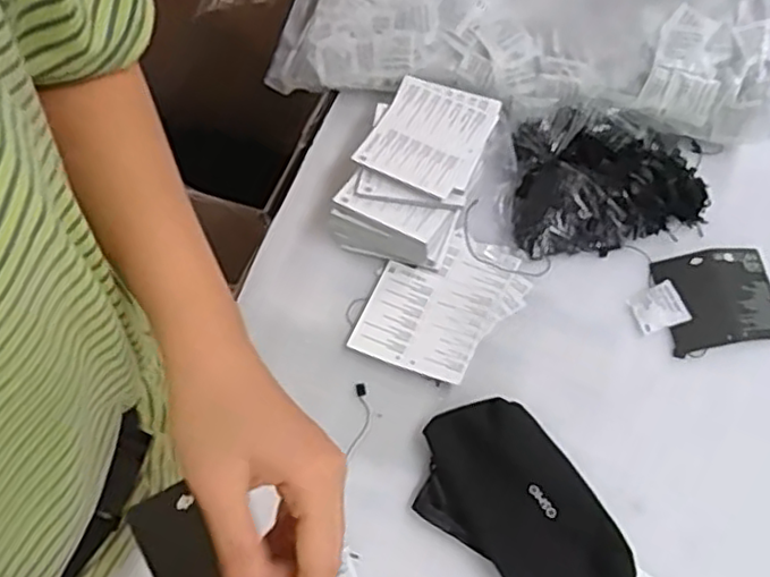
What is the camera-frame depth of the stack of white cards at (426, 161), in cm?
63.3
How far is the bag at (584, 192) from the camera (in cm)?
63.9
